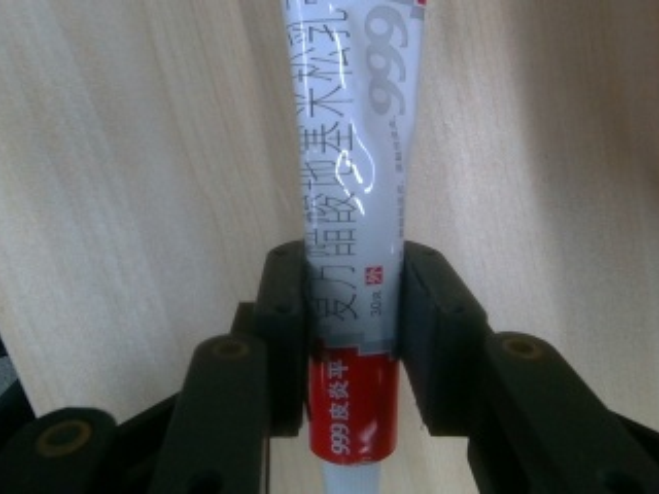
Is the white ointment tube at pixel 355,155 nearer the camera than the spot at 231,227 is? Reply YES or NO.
YES.
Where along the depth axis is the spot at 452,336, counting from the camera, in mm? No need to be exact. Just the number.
66
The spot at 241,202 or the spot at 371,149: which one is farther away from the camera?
spot at 241,202
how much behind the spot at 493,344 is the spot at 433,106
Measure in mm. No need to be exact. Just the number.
59
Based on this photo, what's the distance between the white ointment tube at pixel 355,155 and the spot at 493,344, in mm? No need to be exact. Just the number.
36
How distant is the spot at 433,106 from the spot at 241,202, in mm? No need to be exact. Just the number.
59
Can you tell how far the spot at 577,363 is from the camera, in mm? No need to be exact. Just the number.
140
